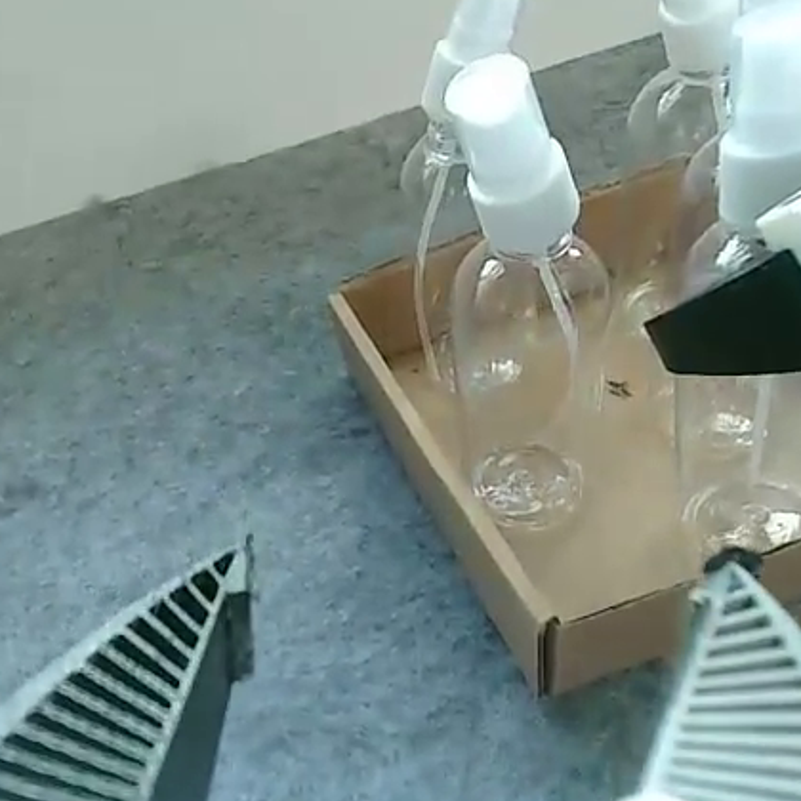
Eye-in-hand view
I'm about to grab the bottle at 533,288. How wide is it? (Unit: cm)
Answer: approximately 3.9 cm
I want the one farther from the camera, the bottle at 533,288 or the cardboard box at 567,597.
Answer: the cardboard box
